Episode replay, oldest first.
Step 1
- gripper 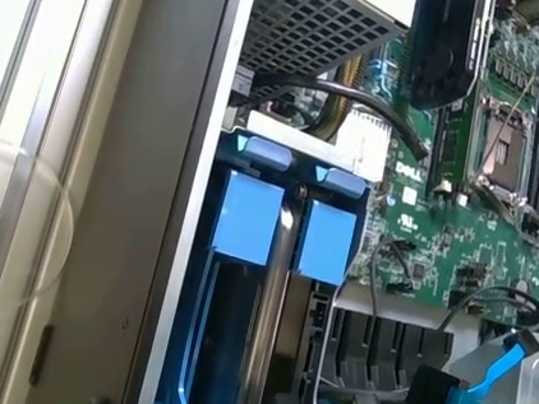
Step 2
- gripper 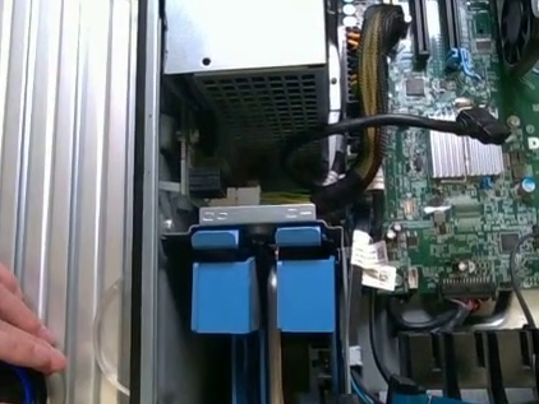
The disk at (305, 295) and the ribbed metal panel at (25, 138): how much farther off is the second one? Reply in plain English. 0.209 m more distance.
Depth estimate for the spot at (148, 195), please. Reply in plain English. Around 0.183 m.
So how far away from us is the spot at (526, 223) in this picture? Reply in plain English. It's 0.310 m away.
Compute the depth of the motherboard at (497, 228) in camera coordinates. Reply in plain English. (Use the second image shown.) Estimated at 0.311 m.
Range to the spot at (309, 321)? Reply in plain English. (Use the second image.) About 0.181 m from the camera.
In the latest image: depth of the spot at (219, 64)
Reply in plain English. Depth: 0.195 m.
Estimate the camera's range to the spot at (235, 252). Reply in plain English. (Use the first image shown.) 0.157 m, roughly.
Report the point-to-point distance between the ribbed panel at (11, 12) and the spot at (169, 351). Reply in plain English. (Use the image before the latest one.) Best guess: 0.215 m.
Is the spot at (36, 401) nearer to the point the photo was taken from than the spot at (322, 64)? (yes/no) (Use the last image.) No
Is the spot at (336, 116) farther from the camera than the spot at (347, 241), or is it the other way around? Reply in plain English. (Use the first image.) The spot at (336, 116) is further away.
